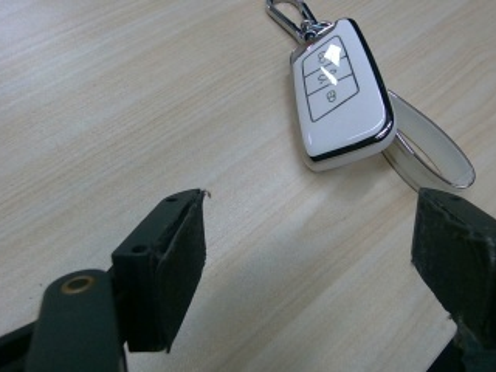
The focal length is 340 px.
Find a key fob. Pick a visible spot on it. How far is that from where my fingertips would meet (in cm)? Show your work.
Where the fingertips would meet: pixel (312, 208), depth ≈ 11.4 cm
Key fob: pixel (341, 96), depth ≈ 13.9 cm
Forward = object depth - fingertip depth = 13.9 - 11.4 = 2.5 cm
Right of the fingertips ≈ 1.4 cm
Down from the fingertips ≈ -4.5 cm
Distance = sqrt(forward^2 + right^2 + down^2) = sqrt(2.5^2 + 1.4^2 + (-4.5)^2) = 5.3 cm
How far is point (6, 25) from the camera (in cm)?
16.8
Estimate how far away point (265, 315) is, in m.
0.124
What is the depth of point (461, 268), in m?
0.075
